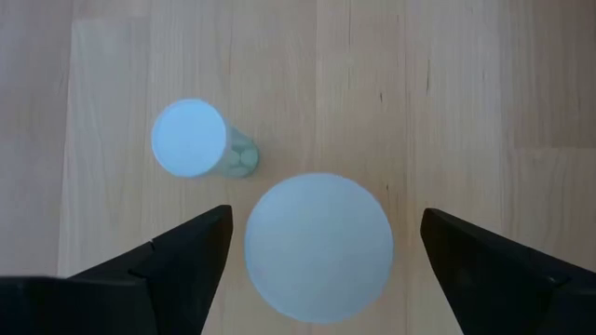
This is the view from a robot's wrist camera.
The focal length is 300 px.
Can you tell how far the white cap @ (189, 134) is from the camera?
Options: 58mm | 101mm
101mm
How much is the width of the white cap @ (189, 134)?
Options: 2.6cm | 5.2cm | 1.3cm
2.6cm
